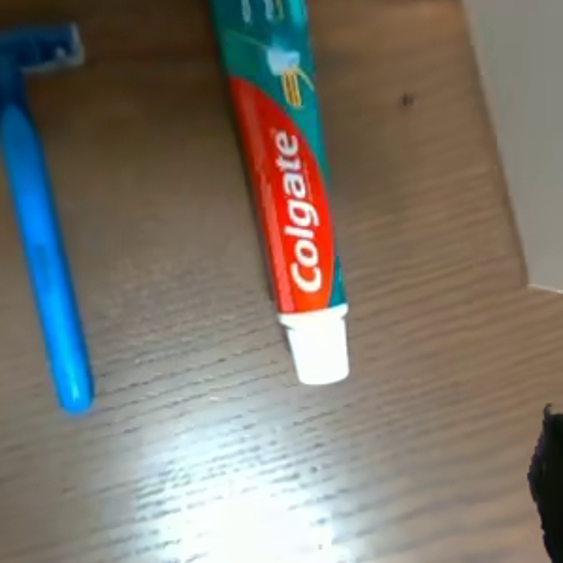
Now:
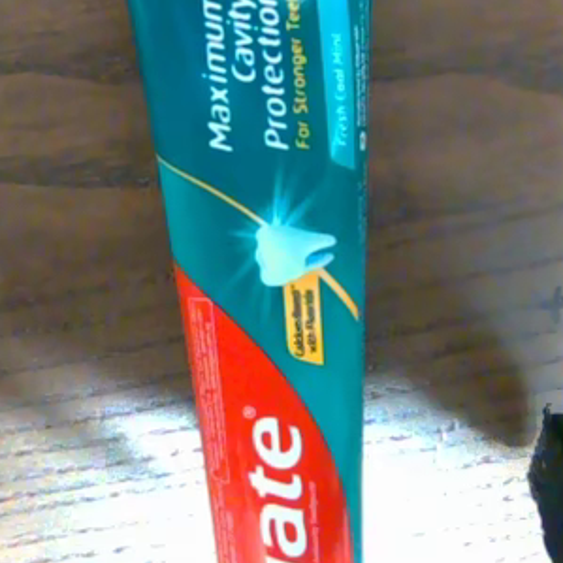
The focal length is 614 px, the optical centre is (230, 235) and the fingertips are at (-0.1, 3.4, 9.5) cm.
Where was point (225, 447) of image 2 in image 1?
[264, 151]
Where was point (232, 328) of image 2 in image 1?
[261, 94]
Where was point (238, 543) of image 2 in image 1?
[273, 194]
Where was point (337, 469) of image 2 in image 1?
[315, 155]
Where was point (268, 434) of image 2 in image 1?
[282, 139]
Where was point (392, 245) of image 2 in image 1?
[324, 78]
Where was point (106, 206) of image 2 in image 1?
[190, 66]
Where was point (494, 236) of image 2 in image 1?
[370, 70]
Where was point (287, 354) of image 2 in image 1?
[286, 104]
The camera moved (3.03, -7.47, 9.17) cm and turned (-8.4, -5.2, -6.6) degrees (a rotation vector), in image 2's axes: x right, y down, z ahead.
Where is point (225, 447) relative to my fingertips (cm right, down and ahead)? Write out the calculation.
Same point in image 1: (264, 151)
Lens distortion: small
Corrected for the turn = (264, 151) rotated by (8.4, 5.2, 6.6) degrees = (337, 64)
Disparity in y = 64 - 447 = -383 px
Pixels from centre = 64 - 235 = -171 px
Depth = (focal length · move down - pixels from centre · move ahead) / disparity = (614 · (-7.47) - (-171) · 9.17) / (-383) = (-4586.58 - (-1568.07)) / (-383) = -3018.51 / (-383) = 7.9 cm
Right of the camera = (x - centre x) · depth / focal length = (225 - 230) · 7.9 / 614 = -0.1 cm
Down from the camera = (y - centre y) · depth / focal length = (447 - 235) · 7.9 / 614 = 2.7 cm
From the fingertips = (right, down, depth) - fingertips = (-0.1, 2.7, 7.9) - (-0.1, 3.4, 9.5) = (0.0, -0.7, -1.6) cm
Between the fingers? maybe
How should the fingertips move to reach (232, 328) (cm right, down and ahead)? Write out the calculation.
Same point in image 1: (261, 94)
Lens distortion: small
Corrected for the turn = (261, 94) rotated by (8.4, 5.2, 6.6) degrees = (342, 2)
Disparity in y = 2 - 328 = -326 px
Pixels from centre = 2 - 235 = -233 px
Depth = (focal length · move down - pixels from centre · move ahead) / disparity = (614 · (-7.47) - (-233) · 9.17) / (-326) = (-4586.58 - (-2136.61)) / (-326) = -2449.97 / (-326) = 7.5 cm
Right of the camera = (x - centre x) · depth / focal length = (232 - 230) · 7.5 / 614 = 0.0 cm
Down from the camera = (y - centre y) · depth / focal length = (328 - 235) · 7.5 / 614 = 1.1 cm
From the fingertips = (right, down, depth) - fingertips = (0.0, 1.1, 7.5) - (-0.1, 3.4, 9.5) = (0.1, -2.3, -2.0) cm
Between the fingers? no
